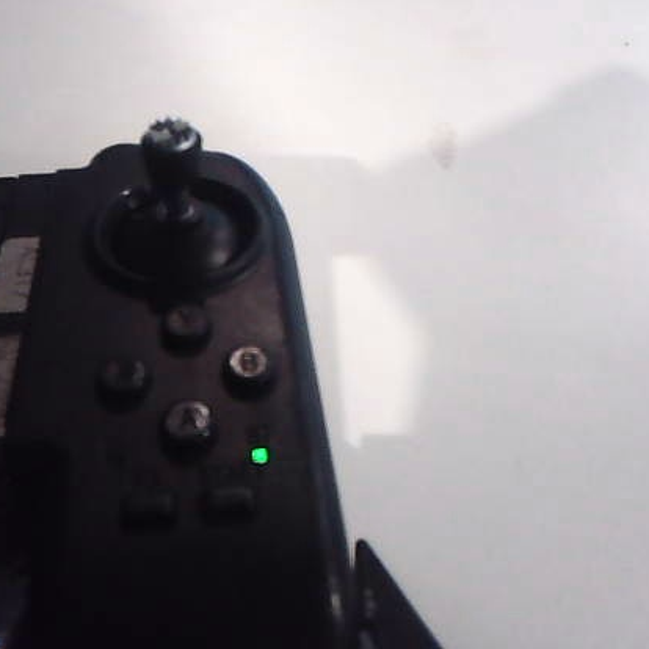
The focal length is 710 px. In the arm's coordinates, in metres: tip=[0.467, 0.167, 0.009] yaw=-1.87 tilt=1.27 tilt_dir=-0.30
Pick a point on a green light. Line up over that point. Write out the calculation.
Green light: at (257, 455)
Spot straight below the gripper: (199, 547)
Offset right in the picture ≈ 0.007 m
Offset up in the picture ≈ 0.007 m
Picture right, in the arm's axes = (cos(yaw), sin(yaw)) = (cos(-1.87), sin(-1.87)) = (-0.295, -0.956)
Picture up, in the arm's axes = (-sin(yaw), cos(yaw)) = (0.956, -0.295)
Move = offset right × picture right + offset up × picture up = 0.007 × (-0.295, -0.956) + 0.007 × (0.956, -0.295) = (0.005, -0.009) m
Goal = tip + move = (0.467, 0.167) + (0.005, -0.009) = (0.472, 0.158) m
Length of the move = √(0.005² + (-0.009)²) = 0.010 m
Lined up already (within 0.02 m)? 0.010 < 0.02, so yes
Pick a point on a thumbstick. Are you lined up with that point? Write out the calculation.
Thumbstick: at (171, 155)
Spot straight below the gripper: (199, 547)
Offset right in the picture ≈ -0.008 m
Offset up in the picture ≈ 0.049 m
Picture right, in the arm's axes = (cos(yaw), sin(yaw)) = (cos(-1.87), sin(-1.87)) = (-0.295, -0.956)
Picture up, in the arm's axes = (-sin(yaw), cos(yaw)) = (0.956, -0.295)
Move = offset right × picture right + offset up × picture up = -0.008 × (-0.295, -0.956) + 0.049 × (0.956, -0.295) = (0.049, -0.007) m
Goal = tip + move = (0.467, 0.167) + (0.049, -0.007) = (0.516, 0.160) m
Length of the move = √(0.049² + (-0.007)²) = 0.049 m
Lined up (within 0.02 m)? 0.049 ≥ 0.02, so no
